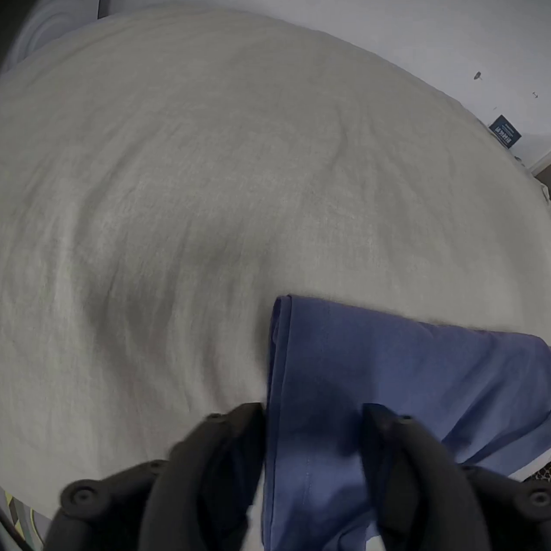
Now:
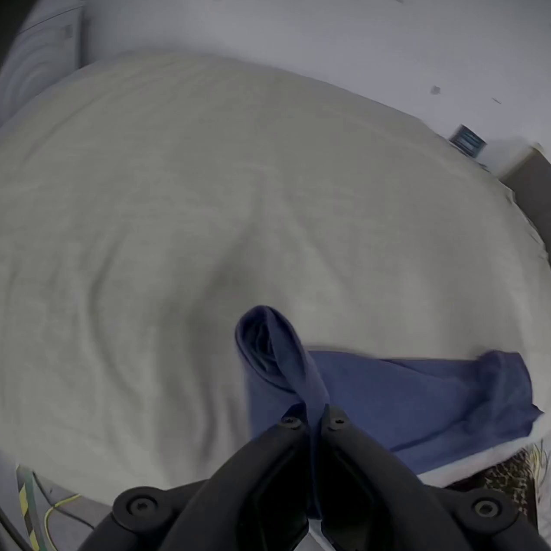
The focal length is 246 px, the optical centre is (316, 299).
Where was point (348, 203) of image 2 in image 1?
[439, 162]
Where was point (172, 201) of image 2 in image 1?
[234, 110]
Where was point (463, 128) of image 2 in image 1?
[501, 118]
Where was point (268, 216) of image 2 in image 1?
[366, 151]
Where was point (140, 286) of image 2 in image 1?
[180, 211]
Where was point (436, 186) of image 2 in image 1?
[496, 168]
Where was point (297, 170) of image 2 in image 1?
[382, 114]
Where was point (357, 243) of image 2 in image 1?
[457, 207]
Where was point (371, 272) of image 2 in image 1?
[475, 242]
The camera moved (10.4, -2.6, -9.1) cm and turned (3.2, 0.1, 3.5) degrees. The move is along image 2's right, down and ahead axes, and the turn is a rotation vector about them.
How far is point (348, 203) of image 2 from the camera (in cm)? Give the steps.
Same point in image 1: (439, 162)
Lens distortion: too large to triangulate
Estimated depth: about 37.8 cm
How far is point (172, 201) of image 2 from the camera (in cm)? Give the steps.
Same point in image 1: (234, 110)
Lens distortion: too large to triangulate
Estimated depth: about 26.7 cm
